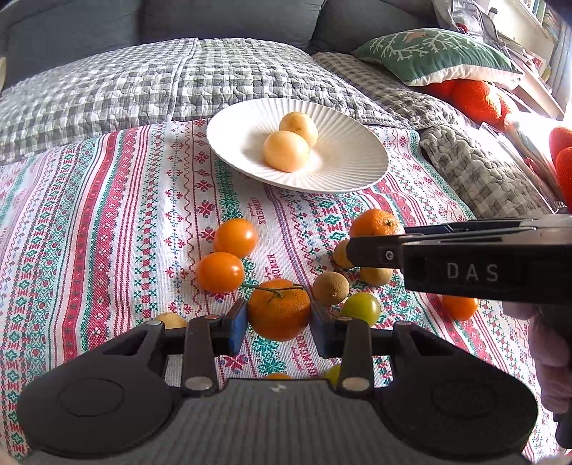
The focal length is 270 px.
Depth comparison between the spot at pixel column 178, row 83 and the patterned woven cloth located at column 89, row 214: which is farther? the spot at pixel column 178, row 83
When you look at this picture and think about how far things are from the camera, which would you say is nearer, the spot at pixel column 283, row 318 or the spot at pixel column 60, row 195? the spot at pixel column 283, row 318
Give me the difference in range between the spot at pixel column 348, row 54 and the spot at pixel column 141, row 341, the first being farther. 23.4 inches
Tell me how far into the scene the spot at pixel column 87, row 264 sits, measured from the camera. 7.2 inches
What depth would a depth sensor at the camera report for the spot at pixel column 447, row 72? 15.7 inches
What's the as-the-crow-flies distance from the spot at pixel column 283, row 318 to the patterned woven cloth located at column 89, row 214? 8.3 inches
